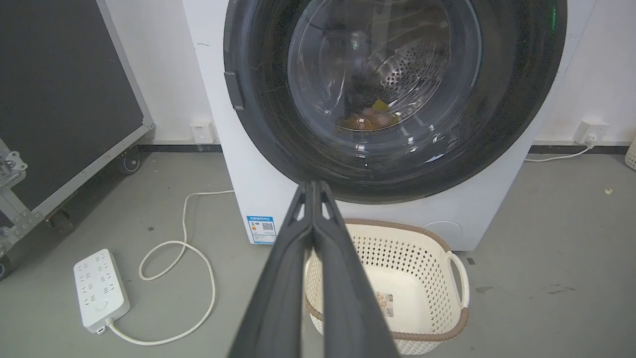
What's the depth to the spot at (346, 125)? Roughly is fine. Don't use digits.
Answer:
fifty centimetres
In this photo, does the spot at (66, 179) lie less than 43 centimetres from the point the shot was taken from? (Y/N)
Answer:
N
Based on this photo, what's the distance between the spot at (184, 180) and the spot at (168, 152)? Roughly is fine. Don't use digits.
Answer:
thirty-two centimetres
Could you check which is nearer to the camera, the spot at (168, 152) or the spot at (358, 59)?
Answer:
the spot at (358, 59)
